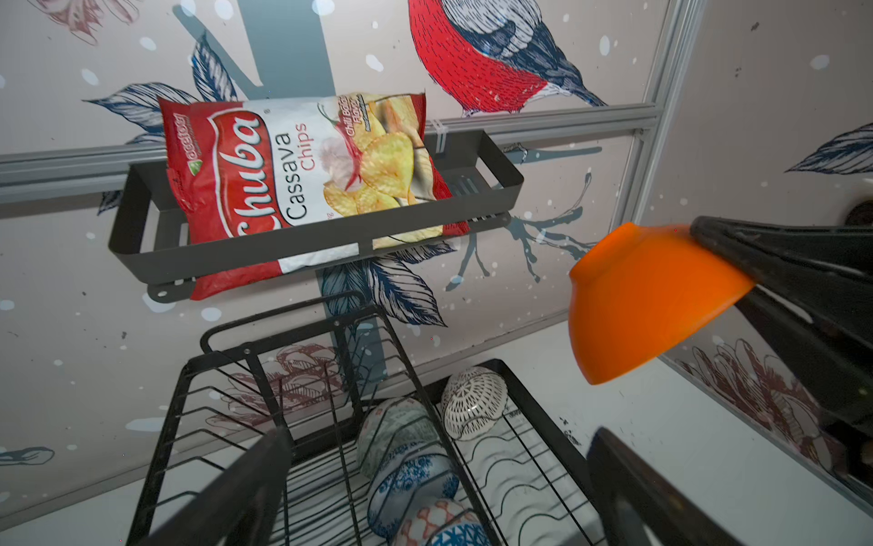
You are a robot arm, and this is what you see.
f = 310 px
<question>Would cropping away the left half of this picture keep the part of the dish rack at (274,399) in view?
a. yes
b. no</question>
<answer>b. no</answer>
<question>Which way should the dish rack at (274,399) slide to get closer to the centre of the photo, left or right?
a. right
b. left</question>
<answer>a. right</answer>
